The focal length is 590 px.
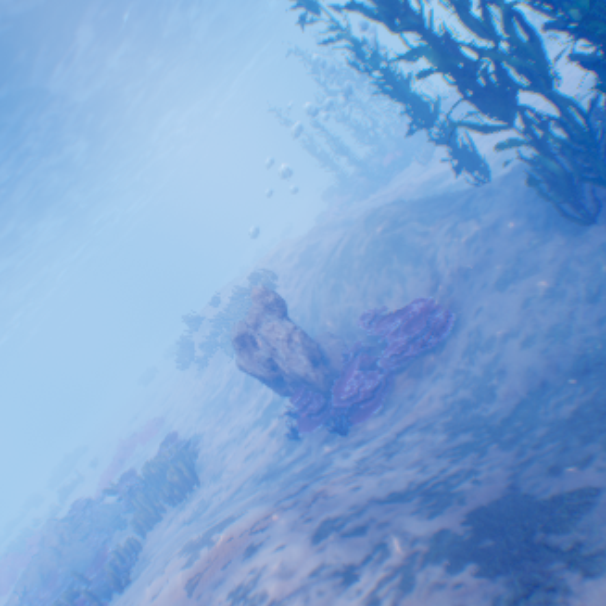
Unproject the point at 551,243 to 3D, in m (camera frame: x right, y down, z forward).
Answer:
(3.72, -0.92, 9.85)

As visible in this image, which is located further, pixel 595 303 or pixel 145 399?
pixel 145 399

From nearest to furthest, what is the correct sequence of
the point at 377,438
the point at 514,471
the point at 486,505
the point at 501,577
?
the point at 501,577
the point at 486,505
the point at 514,471
the point at 377,438

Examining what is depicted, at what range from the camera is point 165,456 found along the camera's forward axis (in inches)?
738

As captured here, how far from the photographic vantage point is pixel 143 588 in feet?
29.2

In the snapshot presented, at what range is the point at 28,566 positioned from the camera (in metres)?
18.4

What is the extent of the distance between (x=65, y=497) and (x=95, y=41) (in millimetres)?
23319

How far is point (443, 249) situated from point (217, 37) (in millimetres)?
30786

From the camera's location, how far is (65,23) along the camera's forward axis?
18.5 meters

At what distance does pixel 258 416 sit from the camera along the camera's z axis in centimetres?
1685

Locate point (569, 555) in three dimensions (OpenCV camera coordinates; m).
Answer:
(1.85, 1.79, 4.56)

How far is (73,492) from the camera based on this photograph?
105 feet

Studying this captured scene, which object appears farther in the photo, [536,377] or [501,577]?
[536,377]

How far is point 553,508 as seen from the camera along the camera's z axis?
5.17m

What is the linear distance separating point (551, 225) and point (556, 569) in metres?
6.74

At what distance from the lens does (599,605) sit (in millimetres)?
4060

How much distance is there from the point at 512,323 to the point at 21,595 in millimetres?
16073

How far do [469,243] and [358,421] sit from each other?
12.7 feet

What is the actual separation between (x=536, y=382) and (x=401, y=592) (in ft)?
13.9

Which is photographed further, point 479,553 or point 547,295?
point 547,295

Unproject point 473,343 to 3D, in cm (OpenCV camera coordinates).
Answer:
(264, 66, 1008)

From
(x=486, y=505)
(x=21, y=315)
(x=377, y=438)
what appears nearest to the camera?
(x=486, y=505)

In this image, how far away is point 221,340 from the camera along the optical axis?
25.7 meters
